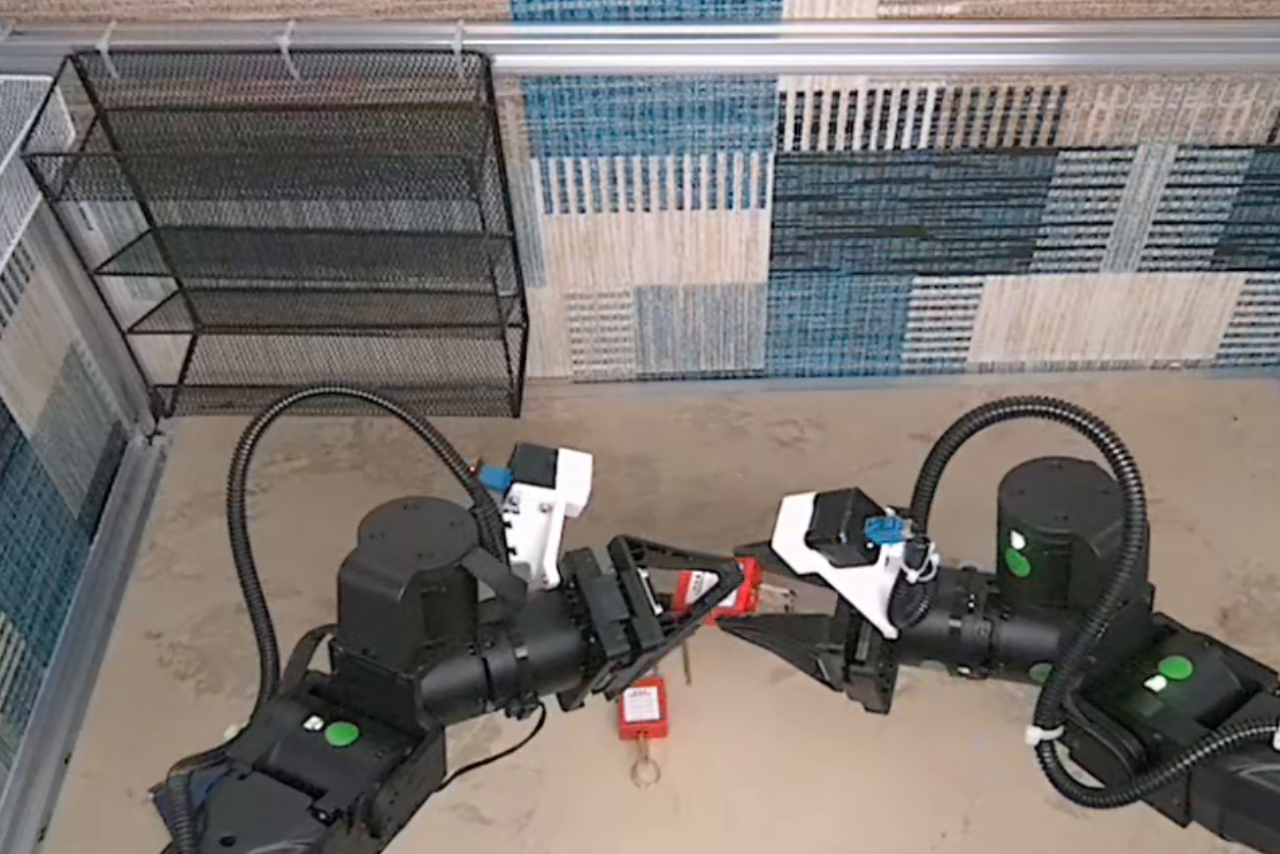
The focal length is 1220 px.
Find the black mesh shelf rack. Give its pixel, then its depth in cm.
(225, 202), 110.5 cm
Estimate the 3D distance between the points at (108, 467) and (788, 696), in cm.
71.6
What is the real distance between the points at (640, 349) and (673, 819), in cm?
50.4
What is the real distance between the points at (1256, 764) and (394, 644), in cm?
38.9
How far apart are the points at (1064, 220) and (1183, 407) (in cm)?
24.0
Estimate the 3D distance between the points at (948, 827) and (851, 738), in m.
0.101
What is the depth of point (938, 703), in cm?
101.1
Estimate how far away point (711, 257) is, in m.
1.173
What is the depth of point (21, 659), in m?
1.039
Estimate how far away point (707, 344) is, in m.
1.247
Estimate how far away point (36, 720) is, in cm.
105.2
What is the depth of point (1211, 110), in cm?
106.6
